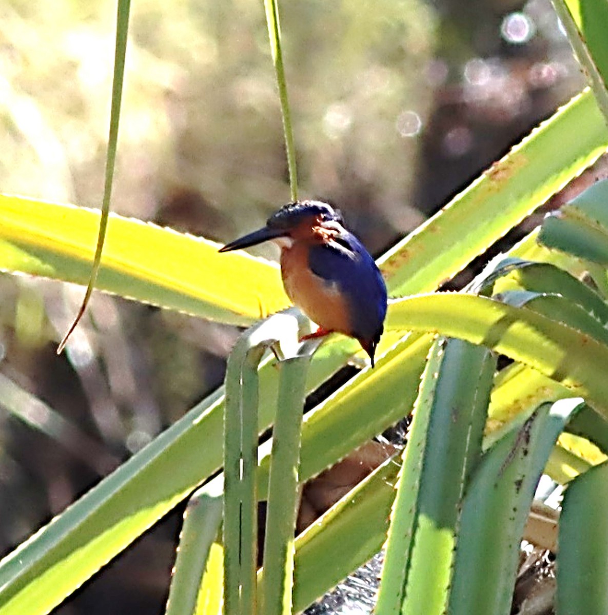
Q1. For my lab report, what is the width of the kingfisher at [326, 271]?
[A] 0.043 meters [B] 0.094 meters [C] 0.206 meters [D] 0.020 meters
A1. [A] 0.043 meters

